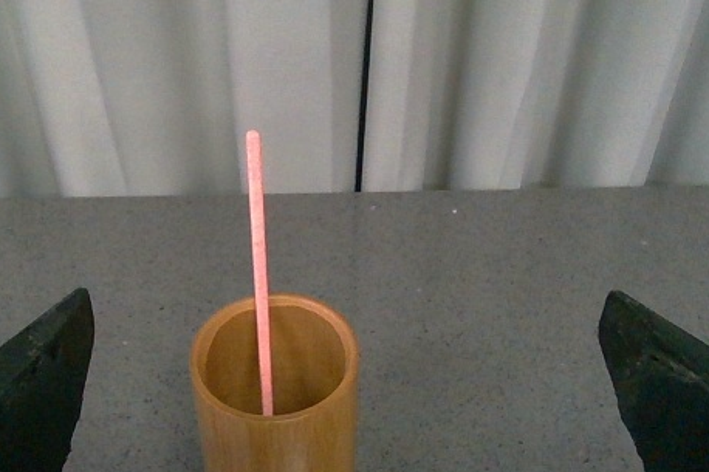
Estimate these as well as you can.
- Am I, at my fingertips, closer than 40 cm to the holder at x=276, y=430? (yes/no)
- yes
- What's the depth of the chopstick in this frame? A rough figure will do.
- about 31 cm
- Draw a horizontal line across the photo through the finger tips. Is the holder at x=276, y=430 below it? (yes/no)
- yes
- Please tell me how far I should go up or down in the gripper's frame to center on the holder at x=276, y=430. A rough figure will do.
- 16 cm down
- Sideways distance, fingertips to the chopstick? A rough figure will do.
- 2 cm left
